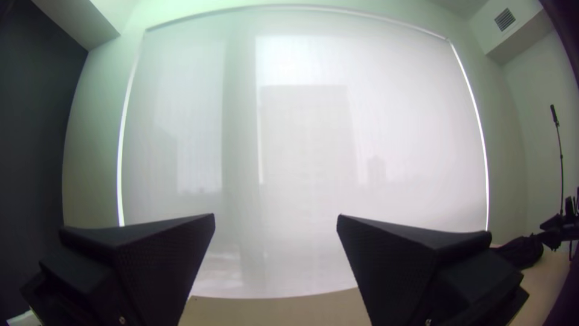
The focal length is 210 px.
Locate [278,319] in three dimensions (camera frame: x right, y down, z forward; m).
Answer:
(0.009, 0.387, 0.428)

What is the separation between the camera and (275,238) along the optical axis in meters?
0.687

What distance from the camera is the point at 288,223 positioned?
694 millimetres

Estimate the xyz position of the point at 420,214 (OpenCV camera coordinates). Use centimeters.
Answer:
(60.4, 19.8, 69.8)

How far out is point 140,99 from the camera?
0.756 metres

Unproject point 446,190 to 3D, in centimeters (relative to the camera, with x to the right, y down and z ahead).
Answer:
(78.8, 10.8, 71.1)

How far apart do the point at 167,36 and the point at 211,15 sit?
0.252 m

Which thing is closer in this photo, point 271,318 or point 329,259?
point 271,318

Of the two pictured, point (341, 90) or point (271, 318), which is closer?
point (271, 318)

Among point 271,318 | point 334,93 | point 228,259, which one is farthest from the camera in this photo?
point 334,93

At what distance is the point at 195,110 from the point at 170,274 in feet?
2.552

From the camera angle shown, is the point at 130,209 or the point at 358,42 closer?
the point at 130,209

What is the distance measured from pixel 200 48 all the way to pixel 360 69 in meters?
0.718

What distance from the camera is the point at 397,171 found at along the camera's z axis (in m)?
0.721

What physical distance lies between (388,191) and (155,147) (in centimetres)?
92.4

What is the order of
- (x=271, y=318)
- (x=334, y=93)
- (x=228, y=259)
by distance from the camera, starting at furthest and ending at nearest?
(x=334, y=93)
(x=228, y=259)
(x=271, y=318)

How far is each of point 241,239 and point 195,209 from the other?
19.4 cm

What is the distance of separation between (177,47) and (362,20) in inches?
37.06

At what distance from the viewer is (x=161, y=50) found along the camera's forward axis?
78.9 centimetres

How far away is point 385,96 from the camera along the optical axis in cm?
76.3

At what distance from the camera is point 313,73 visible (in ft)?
2.532

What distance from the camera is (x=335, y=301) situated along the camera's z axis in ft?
1.597

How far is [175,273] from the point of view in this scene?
65mm
